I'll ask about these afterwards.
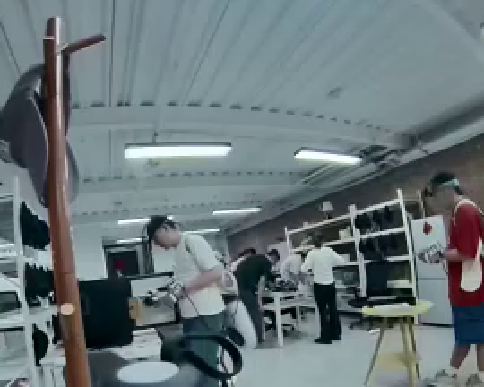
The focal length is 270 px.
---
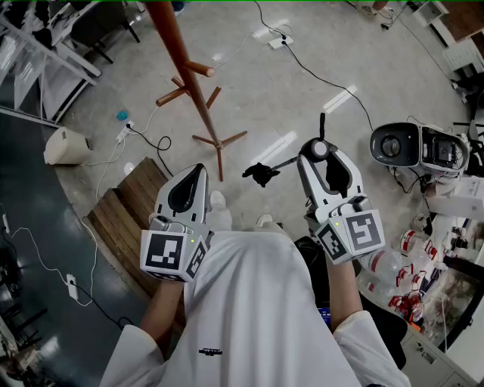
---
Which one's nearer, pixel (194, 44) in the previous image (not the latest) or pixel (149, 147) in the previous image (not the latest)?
pixel (194, 44) in the previous image (not the latest)

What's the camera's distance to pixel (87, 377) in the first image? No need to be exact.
27 centimetres

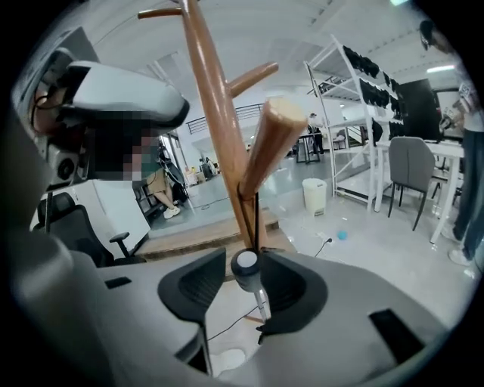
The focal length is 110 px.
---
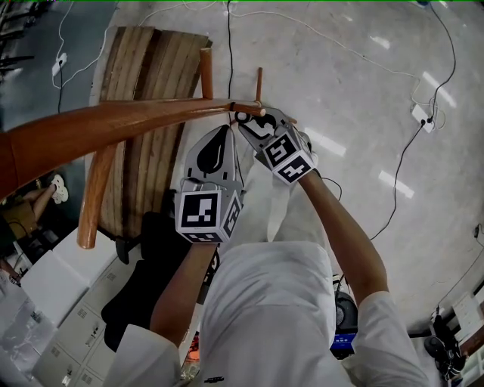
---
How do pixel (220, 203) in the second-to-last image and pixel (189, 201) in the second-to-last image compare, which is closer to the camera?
pixel (220, 203) in the second-to-last image

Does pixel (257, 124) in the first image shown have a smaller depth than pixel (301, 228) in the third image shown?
no

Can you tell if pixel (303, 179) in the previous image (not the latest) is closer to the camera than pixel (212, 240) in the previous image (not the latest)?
no

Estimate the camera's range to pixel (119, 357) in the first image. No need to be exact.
129 centimetres

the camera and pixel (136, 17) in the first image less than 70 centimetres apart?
no

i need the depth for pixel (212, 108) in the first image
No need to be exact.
296 centimetres

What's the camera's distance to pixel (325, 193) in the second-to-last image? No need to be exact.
110 centimetres

